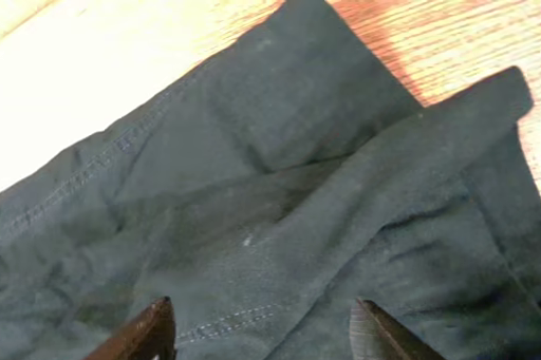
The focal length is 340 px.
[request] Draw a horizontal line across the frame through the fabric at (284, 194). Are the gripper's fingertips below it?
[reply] Yes.
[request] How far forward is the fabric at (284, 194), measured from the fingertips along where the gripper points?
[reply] The fabric at (284, 194): 10.0 cm.
